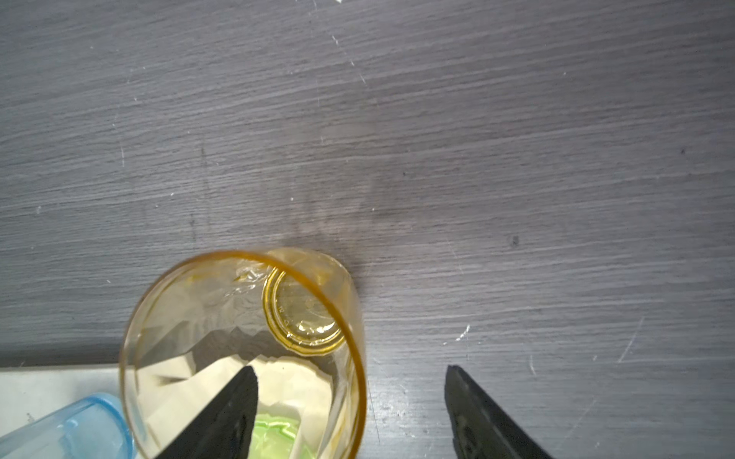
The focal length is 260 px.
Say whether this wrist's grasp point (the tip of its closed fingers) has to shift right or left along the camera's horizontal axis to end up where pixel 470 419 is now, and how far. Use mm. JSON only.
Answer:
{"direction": "right", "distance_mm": 34}

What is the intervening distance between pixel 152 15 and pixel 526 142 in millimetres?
249

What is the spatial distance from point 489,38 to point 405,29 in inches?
1.87

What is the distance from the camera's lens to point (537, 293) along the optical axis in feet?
0.510

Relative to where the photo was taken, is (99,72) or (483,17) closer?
(483,17)

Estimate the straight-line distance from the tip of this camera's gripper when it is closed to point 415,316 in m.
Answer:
0.079

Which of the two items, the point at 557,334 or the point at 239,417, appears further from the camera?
the point at 557,334

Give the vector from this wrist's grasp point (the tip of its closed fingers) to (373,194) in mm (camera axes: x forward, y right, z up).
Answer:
(69, 10, 72)

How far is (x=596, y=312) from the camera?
15.2 cm

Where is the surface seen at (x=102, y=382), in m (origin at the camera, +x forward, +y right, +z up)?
(0.189, -0.187, -0.104)

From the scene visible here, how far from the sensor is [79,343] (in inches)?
7.59

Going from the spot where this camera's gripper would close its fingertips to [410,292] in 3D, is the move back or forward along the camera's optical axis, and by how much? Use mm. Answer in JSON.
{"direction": "forward", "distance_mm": 70}

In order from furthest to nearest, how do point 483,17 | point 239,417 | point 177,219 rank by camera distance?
point 177,219 > point 483,17 > point 239,417

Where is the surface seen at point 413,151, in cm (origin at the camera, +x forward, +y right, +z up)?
(15.9, 3.5, 4.5)

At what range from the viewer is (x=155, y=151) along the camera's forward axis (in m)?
0.174

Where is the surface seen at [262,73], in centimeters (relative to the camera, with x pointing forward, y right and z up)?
(16.2, -5.9, 9.3)

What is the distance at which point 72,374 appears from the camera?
0.190 meters

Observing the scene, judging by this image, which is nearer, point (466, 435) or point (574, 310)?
point (466, 435)

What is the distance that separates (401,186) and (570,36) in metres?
0.120

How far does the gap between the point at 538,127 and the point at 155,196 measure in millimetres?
248

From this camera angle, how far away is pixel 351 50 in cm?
15.5

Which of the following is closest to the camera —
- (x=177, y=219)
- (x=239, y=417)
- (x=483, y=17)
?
(x=239, y=417)

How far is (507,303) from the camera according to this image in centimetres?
15.8

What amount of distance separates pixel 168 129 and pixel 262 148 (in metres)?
0.067

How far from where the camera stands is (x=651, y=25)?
139 mm

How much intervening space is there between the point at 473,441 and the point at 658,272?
158 millimetres

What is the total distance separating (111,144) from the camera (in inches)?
7.00
